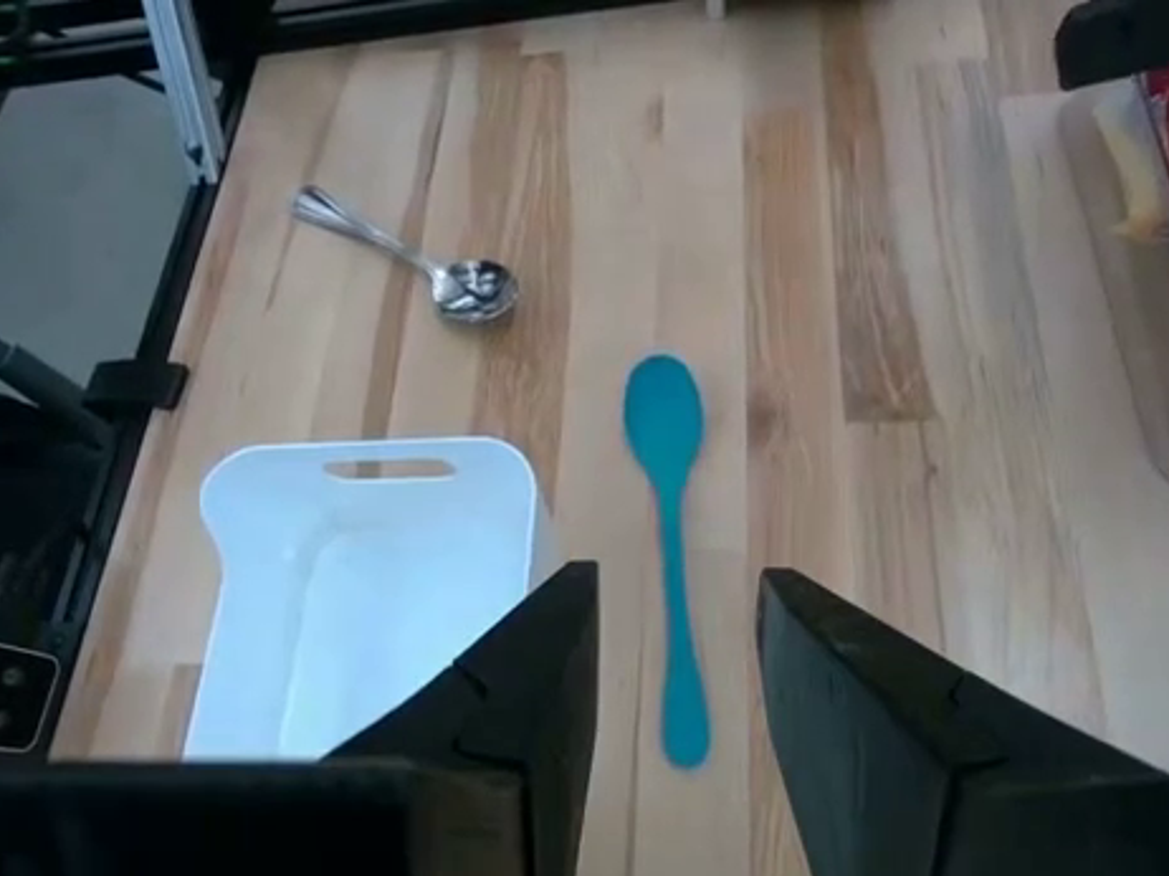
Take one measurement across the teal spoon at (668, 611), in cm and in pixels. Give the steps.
True size ≈ 17.6 cm
Edge pixels: (662, 355), (672, 760)
Apparent size = √((672 − 662)² + (760 − 355)²) = 405 px
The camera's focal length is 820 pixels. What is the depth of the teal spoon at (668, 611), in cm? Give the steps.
Distance from the camera = focal length × true size ÷ apparent size = 820 × 17.6 ÷ 405 = 35.6 cm
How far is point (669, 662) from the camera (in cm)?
34.1
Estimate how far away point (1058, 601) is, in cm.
32.4
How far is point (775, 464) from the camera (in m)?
0.37
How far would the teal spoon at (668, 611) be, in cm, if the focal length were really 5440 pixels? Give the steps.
Distance from the camera = focal length × true size ÷ apparent size = 5440 × 17.6 ÷ 405 = 236.4 cm
